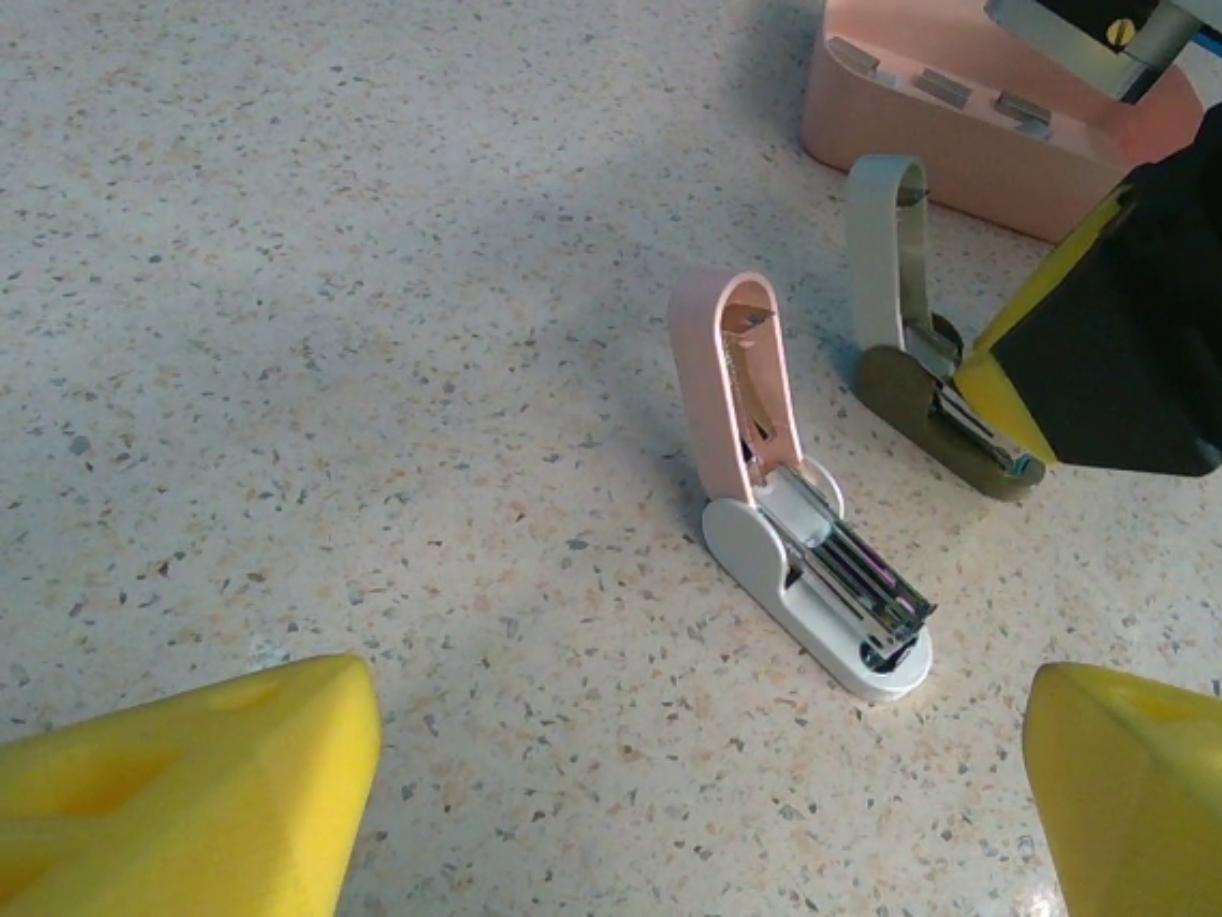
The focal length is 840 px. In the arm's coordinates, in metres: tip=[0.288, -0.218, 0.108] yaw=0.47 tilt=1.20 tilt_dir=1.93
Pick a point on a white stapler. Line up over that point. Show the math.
White stapler: pixel (827, 598)
Spot straight below the gripper: (569, 883)
Gap right in the image ≈ 0.055 m
Gap up in the image ≈ 0.062 m
Image right, in the arm's axes = (cos(yaw), sin(yaw)) = (cos(0.47), sin(0.47)) = (0.892, 0.453)
Image up, in the arm's axes = (-sin(yaw), cos(yaw)) = (-0.453, 0.892)
Move = gap right × image right + gap up × image up = 0.055 × (0.892, 0.453) + 0.062 × (-0.453, 0.892) = (0.021, 0.080) m
Target = tip + move = (0.288, -0.218) + (0.021, 0.080) = (0.309, -0.138) m
Distance to move = √(0.021² + 0.080²) = 0.083 m
Already lined up (within 0.02 m)? 0.083 ≥ 0.02, so no
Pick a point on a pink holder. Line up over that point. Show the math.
Pink holder: pixel (967, 144)
Spot straight below the gripper: (569, 883)
Gap right in the image ≈ 0.123 m
Gap up in the image ≈ 0.251 m
Image right, in the arm's axes = (cos(yaw), sin(yaw)) = (cos(0.47), sin(0.47)) = (0.892, 0.453)
Image up, in the arm's axes = (-sin(yaw), cos(yaw)) = (-0.453, 0.892)
Move = gap right × image right + gap up × image up = 0.123 × (0.892, 0.453) + 0.251 × (-0.453, 0.892) = (-0.004, 0.280) m
Target = tip + move = (0.288, -0.218) + (-0.004, 0.280) = (0.284, 0.062) m
Distance to move = √((-0.004)² + 0.280²) = 0.280 m
Already lined up (within 0.02 m)? 0.280 ≥ 0.02, so no
